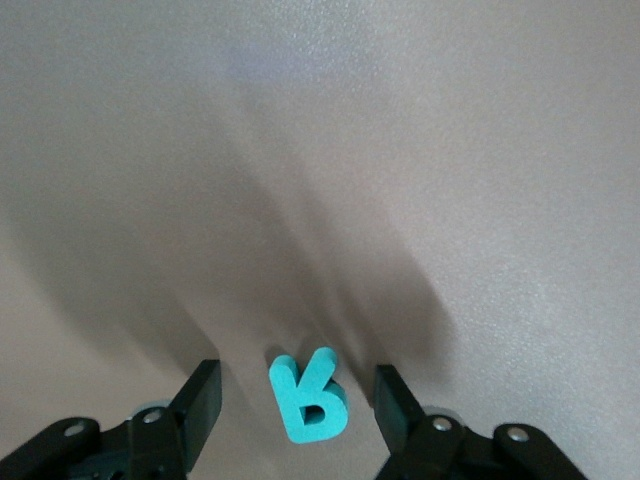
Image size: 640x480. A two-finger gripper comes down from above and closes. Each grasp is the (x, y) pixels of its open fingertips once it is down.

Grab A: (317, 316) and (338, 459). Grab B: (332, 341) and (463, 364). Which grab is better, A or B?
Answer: A

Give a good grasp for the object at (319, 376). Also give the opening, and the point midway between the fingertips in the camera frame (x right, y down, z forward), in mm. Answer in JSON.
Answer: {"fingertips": [[248, 382], [372, 402]], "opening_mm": 49, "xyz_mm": [-5, 58, 150]}

